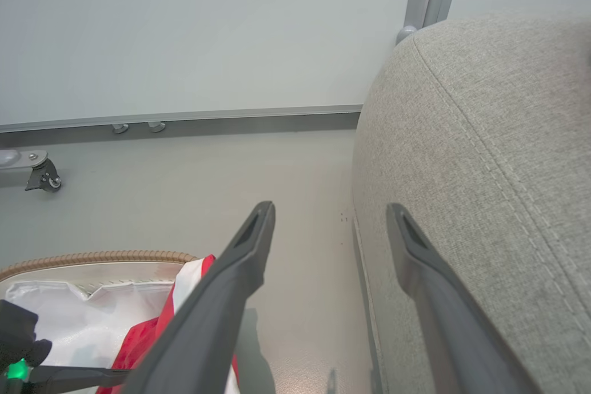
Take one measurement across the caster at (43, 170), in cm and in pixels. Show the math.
Actual span: about 5.8 cm
Opposite edges: (43, 189), (44, 160)
Span in the image = sqrt((44 - 43)^2 + (189 - 160)^2) = 29 px
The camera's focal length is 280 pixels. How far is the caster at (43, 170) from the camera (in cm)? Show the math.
Depth = focal length * actual span / span in the image = 280 * 5.8 / 29 = 56.0 cm
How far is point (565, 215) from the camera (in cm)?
11.6
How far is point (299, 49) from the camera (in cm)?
52.1
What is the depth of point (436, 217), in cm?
16.3
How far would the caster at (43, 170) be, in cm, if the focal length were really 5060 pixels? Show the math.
Depth = focal length * actual span / span in the image = 5060 * 5.8 / 29 = 1012.0 cm
